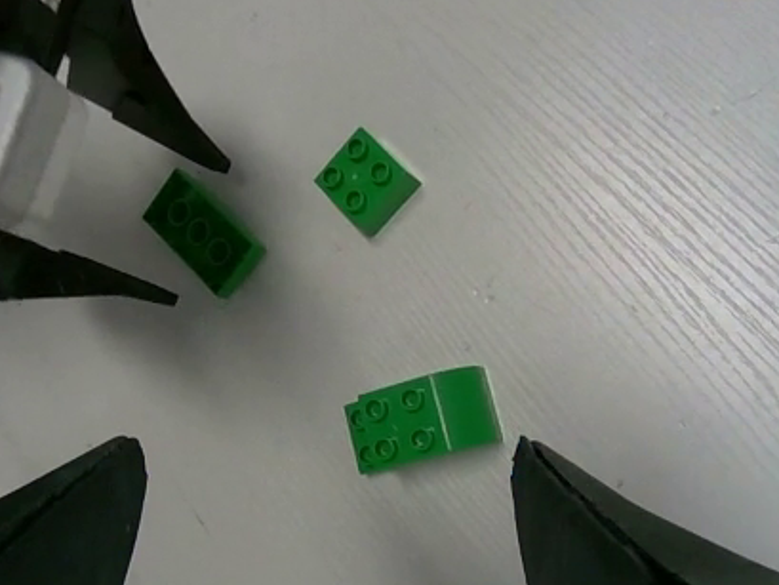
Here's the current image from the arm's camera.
Question: What's the grasp width for the long at pixel (206, 233)?
[A] 104mm [B] 59mm [C] 33mm [D] 183mm
Answer: [C]

Question: distance camera the long at pixel (206, 233)
[A] 126mm [B] 362mm [C] 214mm
Answer: [B]

